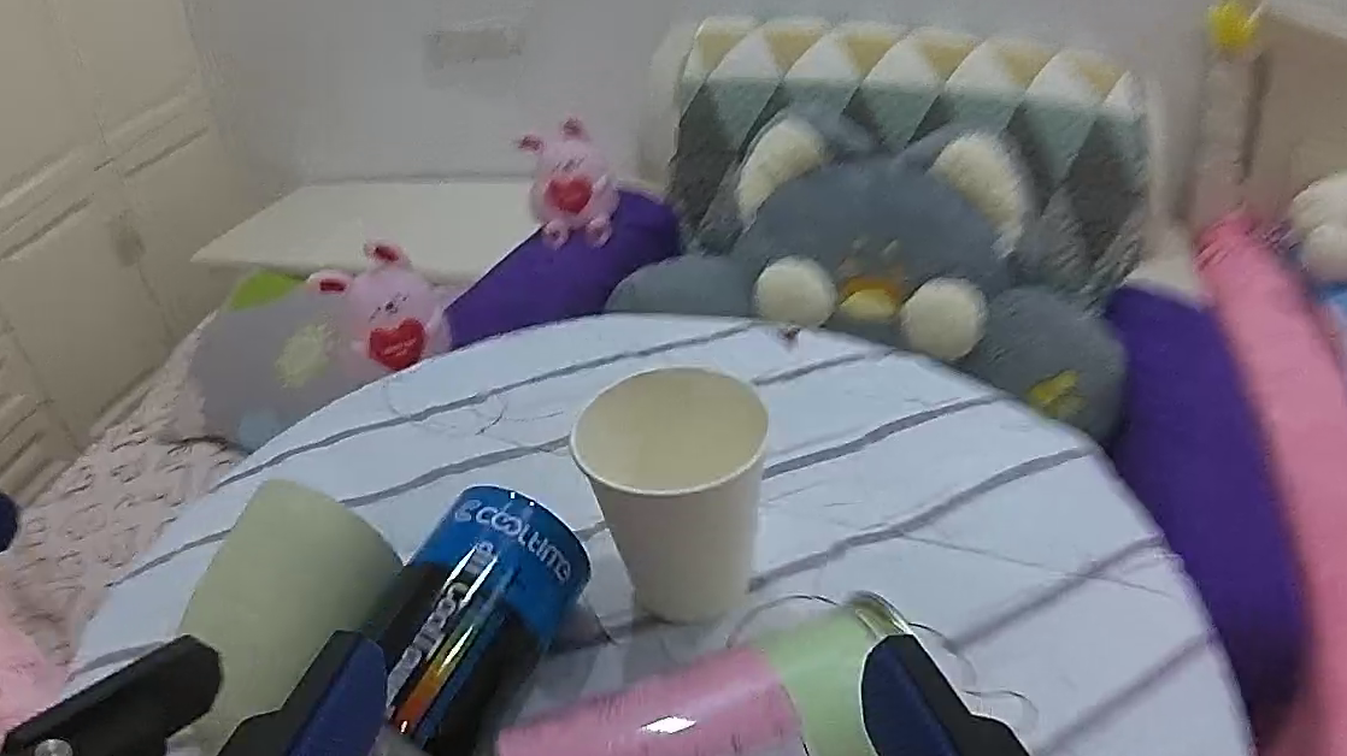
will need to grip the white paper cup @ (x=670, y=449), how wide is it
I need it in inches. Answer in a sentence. The white paper cup @ (x=670, y=449) measures 2.3 in across.
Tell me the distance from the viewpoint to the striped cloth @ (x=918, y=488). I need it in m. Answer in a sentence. The striped cloth @ (x=918, y=488) is at a depth of 0.339 m.
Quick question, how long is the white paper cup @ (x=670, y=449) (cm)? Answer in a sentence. In the real world, the longest dimension of the white paper cup @ (x=670, y=449) is about 9.7 cm.
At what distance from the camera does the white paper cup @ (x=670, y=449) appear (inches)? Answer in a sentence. Seen from the camera, the white paper cup @ (x=670, y=449) lies at a depth of 10.8 in.
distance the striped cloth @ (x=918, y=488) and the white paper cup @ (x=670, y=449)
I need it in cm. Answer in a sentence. The straight-line distance between the striped cloth @ (x=918, y=488) and the white paper cup @ (x=670, y=449) is 14.2 cm.
